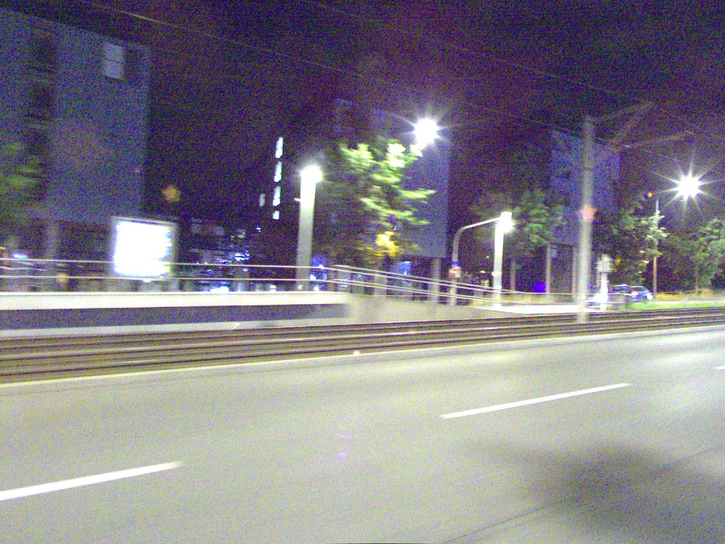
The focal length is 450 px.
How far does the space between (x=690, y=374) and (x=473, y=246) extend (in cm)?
6479

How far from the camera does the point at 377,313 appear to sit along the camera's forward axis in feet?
54.4

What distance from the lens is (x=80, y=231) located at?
133ft

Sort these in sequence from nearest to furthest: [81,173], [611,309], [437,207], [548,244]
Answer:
[611,309]
[81,173]
[437,207]
[548,244]

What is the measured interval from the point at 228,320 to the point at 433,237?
37209 mm

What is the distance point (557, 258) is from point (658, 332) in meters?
50.4

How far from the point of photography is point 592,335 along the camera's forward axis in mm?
10772

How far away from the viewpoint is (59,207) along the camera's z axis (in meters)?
34.5

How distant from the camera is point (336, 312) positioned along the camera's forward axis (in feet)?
51.9

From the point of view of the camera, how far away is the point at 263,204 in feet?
228

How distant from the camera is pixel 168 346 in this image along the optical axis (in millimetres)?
8767

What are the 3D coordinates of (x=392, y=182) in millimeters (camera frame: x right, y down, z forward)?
(2215, -6288, 32587)

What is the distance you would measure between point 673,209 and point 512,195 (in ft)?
92.4

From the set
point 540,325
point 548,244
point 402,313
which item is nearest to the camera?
point 540,325

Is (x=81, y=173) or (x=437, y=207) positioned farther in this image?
(x=437, y=207)

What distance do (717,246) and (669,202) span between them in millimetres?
7195

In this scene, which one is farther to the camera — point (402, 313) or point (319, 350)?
point (402, 313)

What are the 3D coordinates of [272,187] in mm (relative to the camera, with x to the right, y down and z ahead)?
(-12963, -11753, 65643)

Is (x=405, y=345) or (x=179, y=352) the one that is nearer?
(x=179, y=352)

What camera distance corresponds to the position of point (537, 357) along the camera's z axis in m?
7.91

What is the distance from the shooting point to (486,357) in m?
7.92

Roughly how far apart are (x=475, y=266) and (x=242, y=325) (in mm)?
50596

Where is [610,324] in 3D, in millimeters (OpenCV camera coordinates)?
(7410, 1498, 12939)
